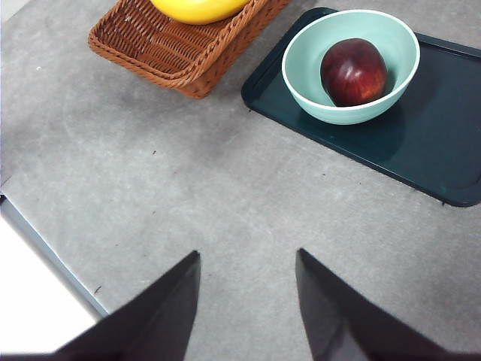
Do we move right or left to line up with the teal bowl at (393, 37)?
right

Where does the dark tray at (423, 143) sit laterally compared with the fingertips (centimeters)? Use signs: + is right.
16.3

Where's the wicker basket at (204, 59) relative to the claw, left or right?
left

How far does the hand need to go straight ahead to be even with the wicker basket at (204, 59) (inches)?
10.7

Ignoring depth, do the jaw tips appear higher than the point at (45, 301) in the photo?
yes

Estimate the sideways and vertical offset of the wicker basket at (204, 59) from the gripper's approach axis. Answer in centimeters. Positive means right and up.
(-4.4, 6.0)

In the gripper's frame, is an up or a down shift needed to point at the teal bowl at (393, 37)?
up

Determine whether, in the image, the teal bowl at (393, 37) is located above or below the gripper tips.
above

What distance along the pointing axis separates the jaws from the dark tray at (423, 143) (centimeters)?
20.0

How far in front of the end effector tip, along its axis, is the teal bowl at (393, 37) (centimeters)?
24.0

